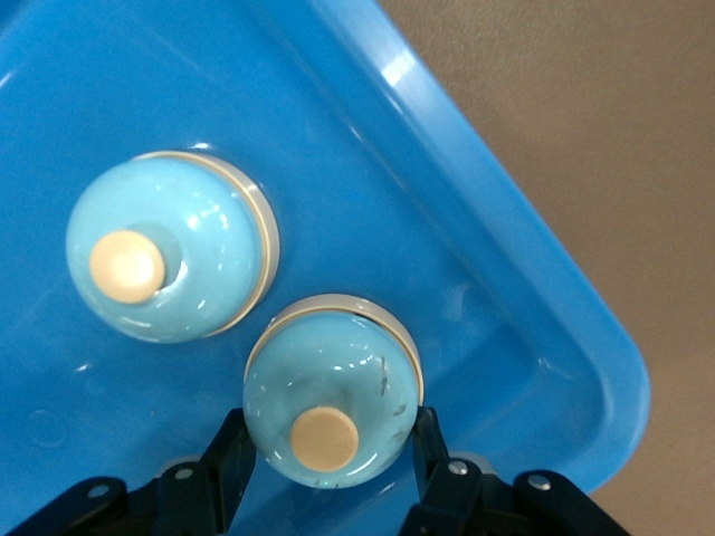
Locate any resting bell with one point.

(168, 264)

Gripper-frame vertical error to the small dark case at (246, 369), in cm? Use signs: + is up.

Not in view

